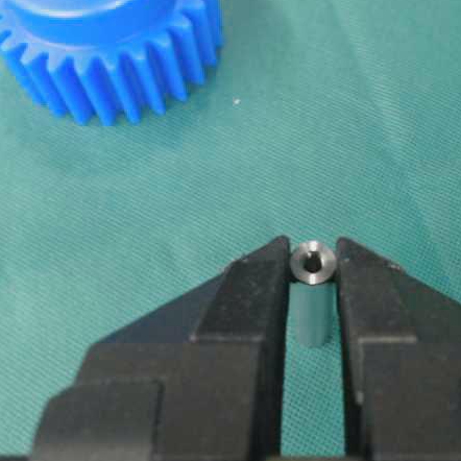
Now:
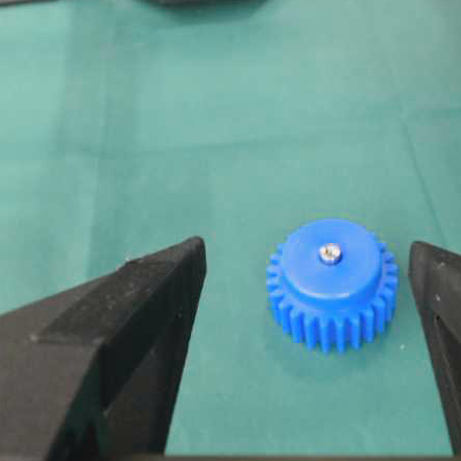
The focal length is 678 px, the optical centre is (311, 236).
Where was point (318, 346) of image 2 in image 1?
[94, 117]
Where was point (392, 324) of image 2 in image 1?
[220, 70]
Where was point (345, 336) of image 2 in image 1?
[134, 91]
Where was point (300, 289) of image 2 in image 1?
[27, 6]
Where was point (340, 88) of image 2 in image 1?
out of view
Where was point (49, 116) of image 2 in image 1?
out of view
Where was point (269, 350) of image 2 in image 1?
[12, 135]
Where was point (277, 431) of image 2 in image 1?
[27, 262]
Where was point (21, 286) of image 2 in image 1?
out of view
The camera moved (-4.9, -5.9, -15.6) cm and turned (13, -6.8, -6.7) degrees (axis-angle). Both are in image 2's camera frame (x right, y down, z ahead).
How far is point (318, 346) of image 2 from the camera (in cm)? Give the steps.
In image 1: (94, 117)
Lens distortion: small
Corrected for the turn = (94, 117) rotated by (-13, 6.8, 6.7) degrees = (189, 254)
Parallax in x = 189 − 318 = -129 px
Pixels from centre = 189 − 311 = -122 px
Depth = (focal length × move right − pixels from centre × move ahead) ÷ parallax = (678 × (-4.9) − (-122) × (-15.6)) ÷ (-129) = (-3322.2 − 1903.2) ÷ (-129) = -5225.4 ÷ (-129) = 40.5 cm
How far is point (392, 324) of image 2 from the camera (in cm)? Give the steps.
In image 1: (220, 70)
Lens distortion: small
Corrected for the turn = (220, 70) rotated by (-13, 6.8, 6.7) degrees = (313, 223)
Parallax in y = 223 − 324 = -101 px
Pixels from centre = 223 − 236 = -13 px
Depth = (focal length × move down − pixels from centre × move ahead) ÷ parallax = (678 × (-5.9) − (-13) × (-15.6)) ÷ (-101) = (-4000.2 − 202.8) ÷ (-101) = -4203 ÷ (-101) = 41.6 cm
